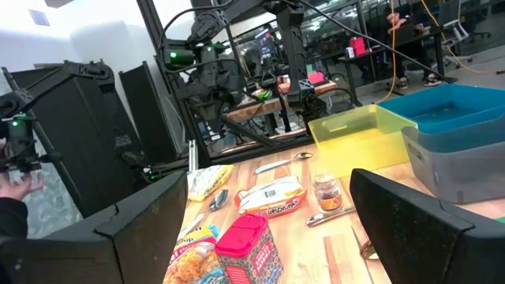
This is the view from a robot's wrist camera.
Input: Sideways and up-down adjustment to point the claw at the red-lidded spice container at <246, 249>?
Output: 0.017 metres left, 0.153 metres down
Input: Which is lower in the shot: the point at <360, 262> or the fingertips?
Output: the point at <360, 262>
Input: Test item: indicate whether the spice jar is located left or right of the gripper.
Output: right
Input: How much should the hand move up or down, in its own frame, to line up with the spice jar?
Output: 0.161 metres down
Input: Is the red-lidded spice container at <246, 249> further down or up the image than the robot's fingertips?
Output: down
